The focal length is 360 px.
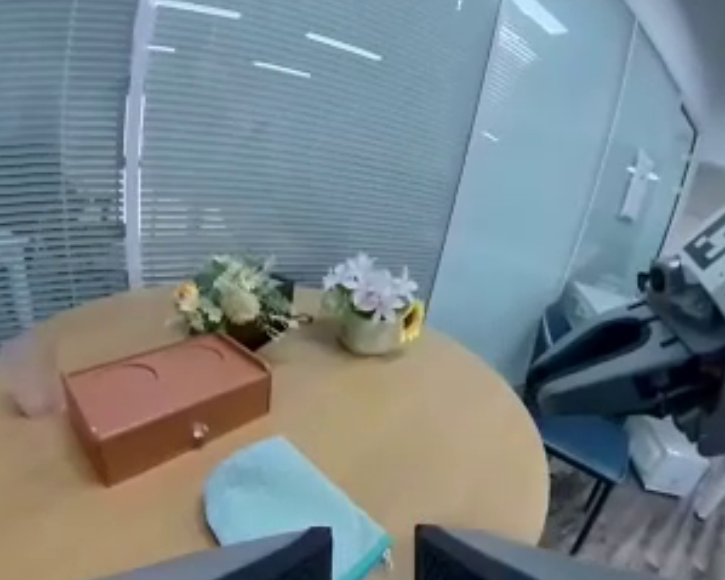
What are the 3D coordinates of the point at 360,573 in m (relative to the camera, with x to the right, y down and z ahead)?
(-0.005, 0.272, 0.289)

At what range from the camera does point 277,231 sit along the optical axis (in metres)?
1.138

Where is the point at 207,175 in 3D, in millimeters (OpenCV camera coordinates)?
(-424, -320, 973)

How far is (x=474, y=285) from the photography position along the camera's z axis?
1727mm

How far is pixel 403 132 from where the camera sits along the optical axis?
1.237m

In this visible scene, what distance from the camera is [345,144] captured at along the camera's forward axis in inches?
45.27

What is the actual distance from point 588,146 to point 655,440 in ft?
5.363

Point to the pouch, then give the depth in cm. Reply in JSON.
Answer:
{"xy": [292, 505], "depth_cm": 34.9}

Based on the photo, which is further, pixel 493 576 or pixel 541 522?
pixel 541 522

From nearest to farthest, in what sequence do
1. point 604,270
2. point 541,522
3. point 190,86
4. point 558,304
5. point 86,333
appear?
point 541,522 < point 86,333 < point 190,86 < point 558,304 < point 604,270

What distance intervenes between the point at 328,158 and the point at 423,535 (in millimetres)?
1159

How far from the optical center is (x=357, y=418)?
21.70 inches

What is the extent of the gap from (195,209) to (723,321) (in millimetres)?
1092

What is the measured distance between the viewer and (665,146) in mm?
2454

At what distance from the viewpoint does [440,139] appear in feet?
4.361

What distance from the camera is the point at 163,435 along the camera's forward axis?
38.3 cm

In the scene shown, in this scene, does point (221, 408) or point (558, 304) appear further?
point (558, 304)

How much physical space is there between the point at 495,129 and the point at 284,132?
89.7 centimetres
